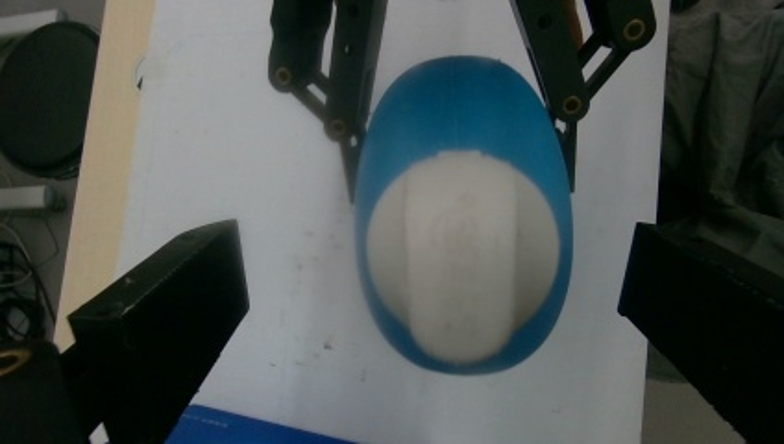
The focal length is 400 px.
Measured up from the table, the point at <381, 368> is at 0.0 inches.
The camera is 13.8 inches above the table.
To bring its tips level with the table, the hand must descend 9.3 inches.
